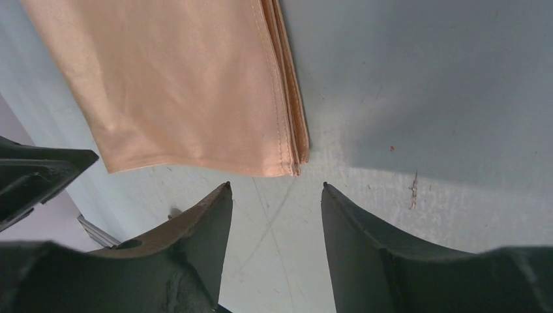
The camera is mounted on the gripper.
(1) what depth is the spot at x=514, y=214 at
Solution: Looks like 4.6 in.
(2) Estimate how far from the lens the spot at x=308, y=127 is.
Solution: It's 6.2 in away.
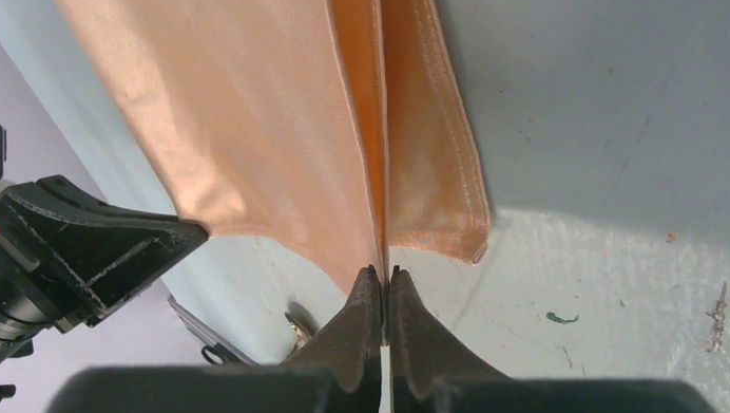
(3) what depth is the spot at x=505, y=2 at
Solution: Looks like 4.1 in.
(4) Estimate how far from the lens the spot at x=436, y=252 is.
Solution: It's 6.9 in away.
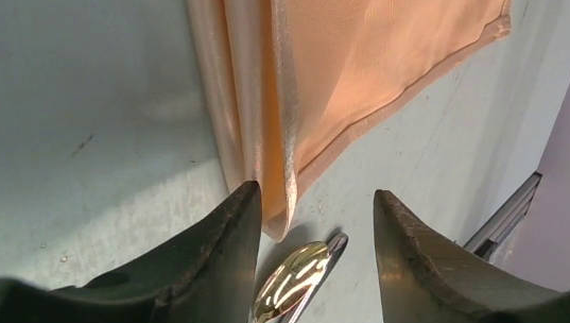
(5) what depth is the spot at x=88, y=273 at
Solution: Looks like 5.5 in.
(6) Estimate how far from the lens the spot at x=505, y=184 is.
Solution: It's 21.4 in away.
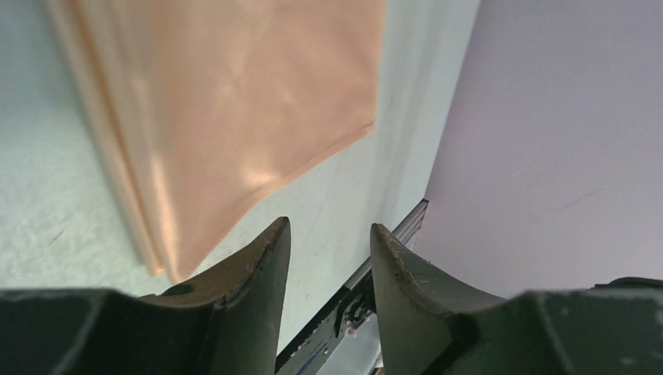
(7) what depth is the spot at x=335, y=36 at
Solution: Looks like 9.8 in.
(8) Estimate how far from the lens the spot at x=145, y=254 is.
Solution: It's 7.0 in away.
